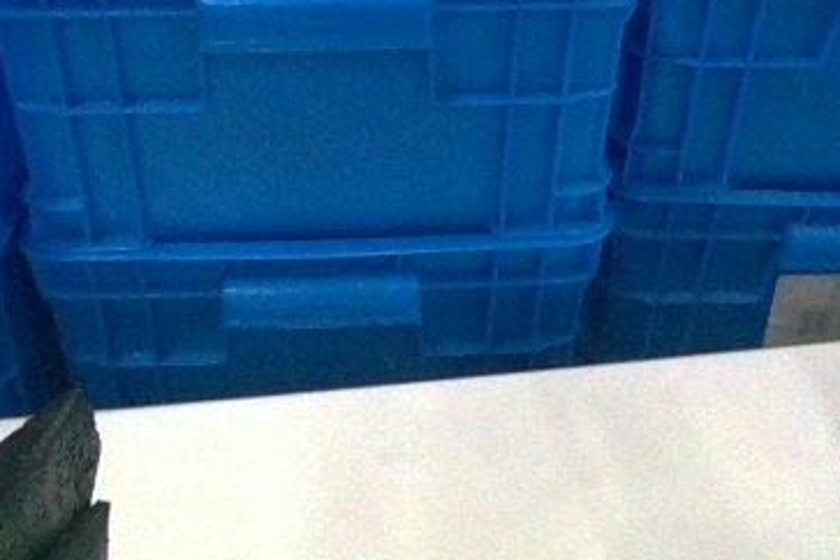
Operator: Is the gripper currently to the right of the blue box at (371, 82), so that it must move left? Return JSON.
Robot: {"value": true}
Operator: Along the viewing direction, how far away is the blue box at (371, 82), in cm? Return JSON.
Robot: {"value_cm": 44.0}
